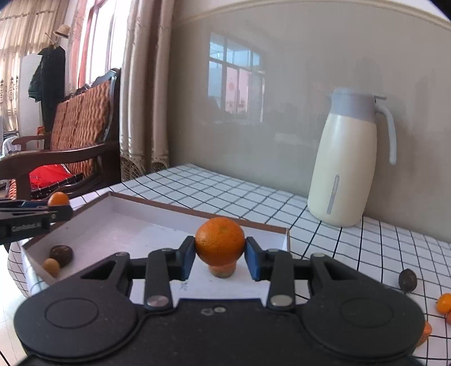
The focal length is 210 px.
> Tell me the distance from the viewpoint to the cream thermos jug.
0.336 m, roughly.
> Between the small orange at pixel (220,239) and the dark round fruit at pixel (63,253), which is further from where the shot was taken?
the dark round fruit
> width of the small orange at pixel (220,239)?
It measures about 0.029 m.
> How far do you reckon the small orange at pixel (220,239) is from the cream thermos jug at pixel (345,164)?
roughly 0.327 m
